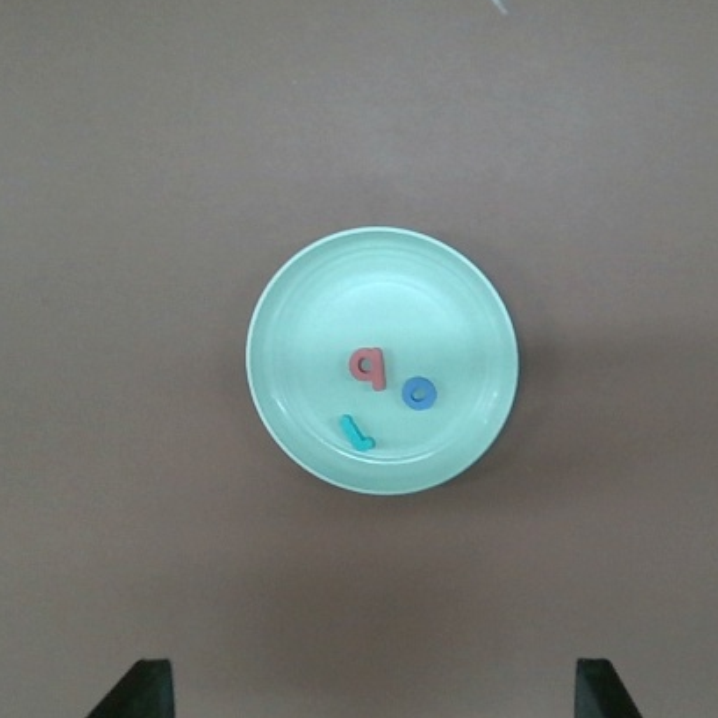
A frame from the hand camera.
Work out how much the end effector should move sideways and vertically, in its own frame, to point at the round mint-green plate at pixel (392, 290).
Left by 0.4 inches and up by 4.9 inches.
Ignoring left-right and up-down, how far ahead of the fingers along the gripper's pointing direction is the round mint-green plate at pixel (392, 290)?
About 13.6 inches.
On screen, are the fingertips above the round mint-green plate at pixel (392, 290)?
No.
